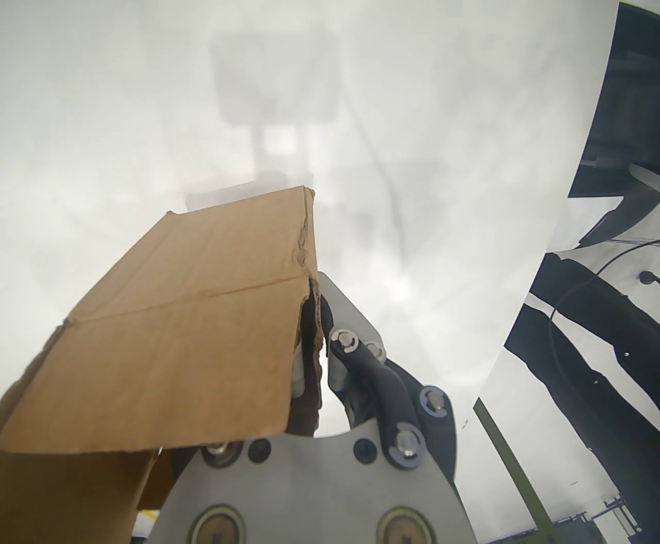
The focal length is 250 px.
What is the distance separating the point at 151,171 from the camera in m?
0.15

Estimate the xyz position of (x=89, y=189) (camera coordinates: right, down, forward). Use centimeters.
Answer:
(-14.3, -5.5, 14.7)

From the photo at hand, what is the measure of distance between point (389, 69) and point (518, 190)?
13.4 cm

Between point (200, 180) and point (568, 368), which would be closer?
point (200, 180)

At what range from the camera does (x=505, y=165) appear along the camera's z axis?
0.17 m

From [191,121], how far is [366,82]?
103mm

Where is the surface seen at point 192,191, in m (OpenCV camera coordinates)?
(-0.080, -0.055, 0.157)

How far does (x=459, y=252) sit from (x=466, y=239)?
1.2 cm

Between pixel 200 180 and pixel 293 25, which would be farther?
pixel 200 180

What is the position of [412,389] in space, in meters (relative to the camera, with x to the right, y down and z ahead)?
(0.031, 0.036, 0.077)

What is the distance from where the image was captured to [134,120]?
0.13m

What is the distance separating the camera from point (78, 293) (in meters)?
0.18

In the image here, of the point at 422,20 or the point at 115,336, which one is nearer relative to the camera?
the point at 115,336

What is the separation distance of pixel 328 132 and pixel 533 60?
137 millimetres

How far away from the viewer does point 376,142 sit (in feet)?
0.51

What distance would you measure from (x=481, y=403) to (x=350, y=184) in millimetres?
640

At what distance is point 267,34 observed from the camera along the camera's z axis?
12.1 cm

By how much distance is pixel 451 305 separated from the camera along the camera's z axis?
23.7 cm

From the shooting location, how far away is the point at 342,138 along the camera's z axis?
0.15 m

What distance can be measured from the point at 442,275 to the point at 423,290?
2.1cm

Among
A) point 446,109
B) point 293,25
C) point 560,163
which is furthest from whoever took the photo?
point 560,163

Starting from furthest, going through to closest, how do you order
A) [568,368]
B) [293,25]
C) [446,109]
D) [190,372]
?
[568,368] → [446,109] → [293,25] → [190,372]

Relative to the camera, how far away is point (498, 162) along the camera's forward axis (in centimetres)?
16.9
